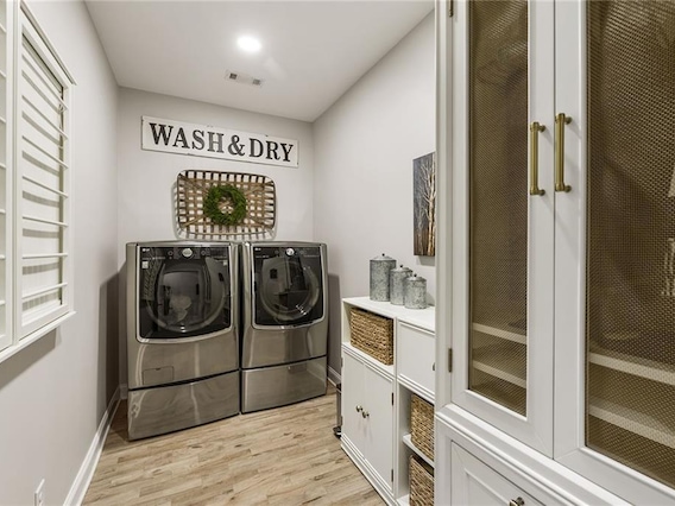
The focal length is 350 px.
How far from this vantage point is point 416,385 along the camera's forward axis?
1642 mm

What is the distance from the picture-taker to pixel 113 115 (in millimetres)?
2940

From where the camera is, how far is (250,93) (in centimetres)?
321

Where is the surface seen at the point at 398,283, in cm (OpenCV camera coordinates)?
(38, 18, 210)

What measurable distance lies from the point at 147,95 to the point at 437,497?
3.71m

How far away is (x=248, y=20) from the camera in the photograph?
220 centimetres

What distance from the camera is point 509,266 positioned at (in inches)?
33.9

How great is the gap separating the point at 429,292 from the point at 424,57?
145 cm

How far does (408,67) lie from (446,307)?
1.90 m

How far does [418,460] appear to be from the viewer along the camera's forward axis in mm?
1735

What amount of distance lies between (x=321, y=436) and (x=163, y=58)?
9.88 ft

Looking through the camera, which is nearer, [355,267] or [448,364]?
[448,364]

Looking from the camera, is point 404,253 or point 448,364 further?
point 404,253

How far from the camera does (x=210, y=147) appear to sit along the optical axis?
3.48 m

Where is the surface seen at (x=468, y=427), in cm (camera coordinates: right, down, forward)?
(36, 48, 94)

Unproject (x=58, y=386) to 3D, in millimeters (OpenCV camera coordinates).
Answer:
(-1264, 609, 1654)

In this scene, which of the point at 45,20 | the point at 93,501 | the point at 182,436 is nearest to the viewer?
the point at 45,20

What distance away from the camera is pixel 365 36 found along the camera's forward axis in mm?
2335

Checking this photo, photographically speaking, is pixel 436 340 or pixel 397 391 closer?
pixel 436 340

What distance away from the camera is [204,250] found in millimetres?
2707

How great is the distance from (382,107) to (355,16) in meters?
0.64

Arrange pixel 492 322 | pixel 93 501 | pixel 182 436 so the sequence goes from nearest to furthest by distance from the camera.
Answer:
pixel 492 322 < pixel 93 501 < pixel 182 436

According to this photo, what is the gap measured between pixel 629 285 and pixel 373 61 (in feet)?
8.28
